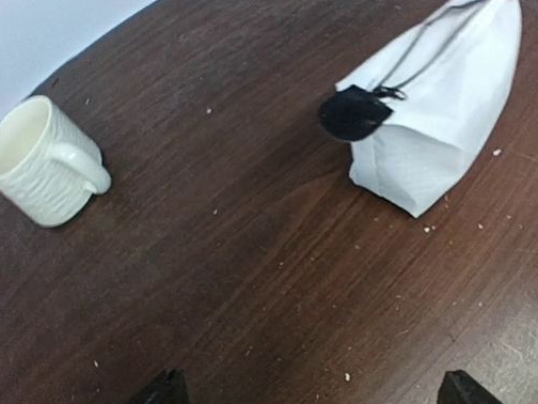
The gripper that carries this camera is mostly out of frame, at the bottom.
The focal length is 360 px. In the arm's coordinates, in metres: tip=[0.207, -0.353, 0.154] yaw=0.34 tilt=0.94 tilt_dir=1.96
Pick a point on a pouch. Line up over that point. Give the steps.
Pouch: at (440, 102)
Going straight down, the gripper lands at: (329, 392)
Offset right in the picture ≈ 0.075 m
Offset up in the picture ≈ 0.158 m
Picture right, in the arm's axes = (cos(yaw), sin(yaw)) = (cos(0.34), sin(0.34)) = (0.943, 0.333)
Picture up, in the arm's axes = (-sin(yaw), cos(yaw)) = (-0.333, 0.943)
Move = offset right × picture right + offset up × picture up = 0.075 × (0.943, 0.333) + 0.158 × (-0.333, 0.943) = (0.018, 0.174) m
Target = tip + move = (0.207, -0.353) + (0.018, 0.174) = (0.225, -0.179) m
Distance to move = √(0.018² + 0.174²) = 0.175 m
Lined up to begin with (within 0.02 m)? 0.175 ≥ 0.02, so no
